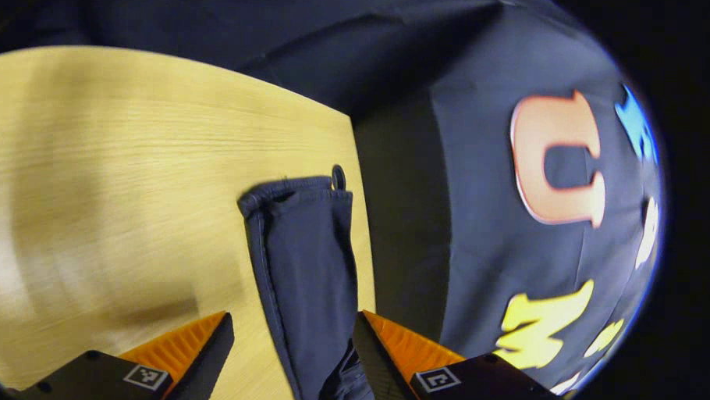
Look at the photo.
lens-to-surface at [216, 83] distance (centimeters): 18
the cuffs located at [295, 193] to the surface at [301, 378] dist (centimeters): 25
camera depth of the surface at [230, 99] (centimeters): 19
